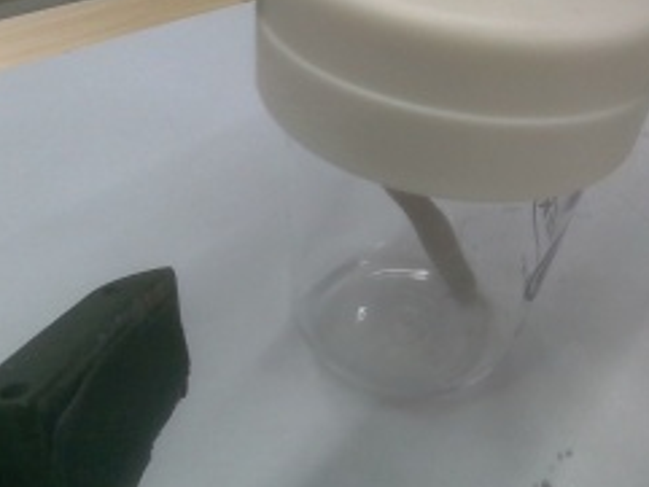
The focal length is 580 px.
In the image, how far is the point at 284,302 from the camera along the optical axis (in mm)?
193

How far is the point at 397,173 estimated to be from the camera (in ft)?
0.330

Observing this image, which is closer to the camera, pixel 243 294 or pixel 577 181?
pixel 577 181

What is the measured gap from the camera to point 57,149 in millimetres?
248

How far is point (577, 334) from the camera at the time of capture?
188 mm

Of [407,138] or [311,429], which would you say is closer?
[407,138]

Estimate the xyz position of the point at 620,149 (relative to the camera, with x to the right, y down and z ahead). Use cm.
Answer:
(5.5, -1.8, 10.5)

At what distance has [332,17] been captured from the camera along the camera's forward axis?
0.092 m

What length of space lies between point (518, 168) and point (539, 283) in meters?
0.119

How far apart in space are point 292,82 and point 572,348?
5.23 inches

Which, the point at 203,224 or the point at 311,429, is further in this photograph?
the point at 203,224

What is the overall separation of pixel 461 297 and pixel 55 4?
4.849ft

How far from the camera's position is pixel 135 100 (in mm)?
278

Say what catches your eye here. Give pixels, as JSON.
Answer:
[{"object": "small clear glass jar", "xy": [410, 321]}]

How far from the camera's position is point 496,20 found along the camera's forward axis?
8.5 centimetres

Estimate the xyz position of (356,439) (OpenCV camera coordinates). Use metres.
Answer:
(0.009, 0.054, 0.158)

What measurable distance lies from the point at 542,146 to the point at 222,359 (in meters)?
0.117

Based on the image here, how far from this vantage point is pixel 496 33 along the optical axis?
0.085m
